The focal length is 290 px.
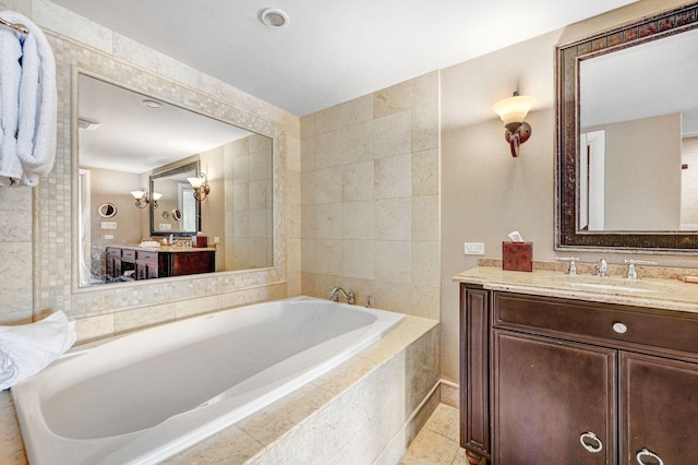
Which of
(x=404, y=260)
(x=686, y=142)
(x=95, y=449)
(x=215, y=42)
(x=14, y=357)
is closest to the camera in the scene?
(x=95, y=449)

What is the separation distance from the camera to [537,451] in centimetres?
123

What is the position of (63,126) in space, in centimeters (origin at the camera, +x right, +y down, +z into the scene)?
(-151, -56, 152)

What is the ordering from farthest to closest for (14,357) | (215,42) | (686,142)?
(215,42) → (686,142) → (14,357)

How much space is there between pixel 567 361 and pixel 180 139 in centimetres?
258

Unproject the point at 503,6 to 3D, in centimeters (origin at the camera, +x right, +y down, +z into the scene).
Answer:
(80, -117, 149)

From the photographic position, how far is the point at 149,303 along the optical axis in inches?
71.5

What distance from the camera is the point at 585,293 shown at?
1116 mm

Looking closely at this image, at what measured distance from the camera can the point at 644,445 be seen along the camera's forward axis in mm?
1035

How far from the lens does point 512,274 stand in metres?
1.57

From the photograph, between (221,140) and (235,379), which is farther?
(221,140)

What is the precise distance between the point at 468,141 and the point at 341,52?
1019 millimetres

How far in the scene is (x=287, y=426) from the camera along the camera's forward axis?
3.05 feet

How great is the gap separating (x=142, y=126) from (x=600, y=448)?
2868 mm

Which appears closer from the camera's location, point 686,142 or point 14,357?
point 14,357

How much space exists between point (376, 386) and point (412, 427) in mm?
583

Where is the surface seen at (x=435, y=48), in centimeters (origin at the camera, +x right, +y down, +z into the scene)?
(55, -117, 183)

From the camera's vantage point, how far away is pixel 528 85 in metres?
1.73

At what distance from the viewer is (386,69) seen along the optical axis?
6.76 ft

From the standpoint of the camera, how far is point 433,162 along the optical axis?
207 cm

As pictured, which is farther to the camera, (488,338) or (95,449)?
(488,338)

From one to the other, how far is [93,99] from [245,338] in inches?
67.3

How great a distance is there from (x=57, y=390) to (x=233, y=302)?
1144 millimetres
